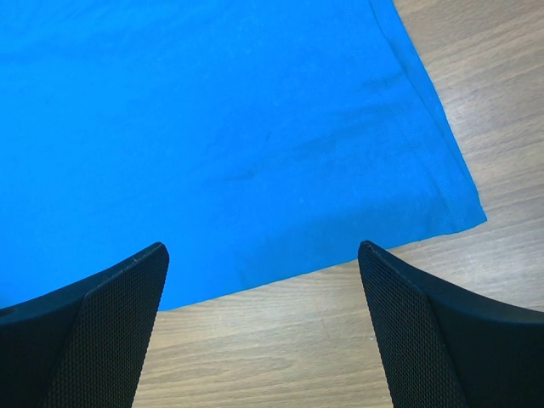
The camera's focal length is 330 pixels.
Find the distance between the spot located at (213,127) and the point at (291,283). Give it in centimeters.
Answer: ~14.8 centimeters
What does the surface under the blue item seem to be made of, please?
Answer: Wood or wood-look laminate
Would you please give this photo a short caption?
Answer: Gripper above a blue cloth
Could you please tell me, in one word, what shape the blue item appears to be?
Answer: Rectangular
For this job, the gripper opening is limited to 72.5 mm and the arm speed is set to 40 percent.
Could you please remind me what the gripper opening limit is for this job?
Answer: The gripper opening is limited to 72.5 mm.
Please identify which of the point at (114,64) and the point at (531,71) is nearest the camera.
Answer: the point at (531,71)
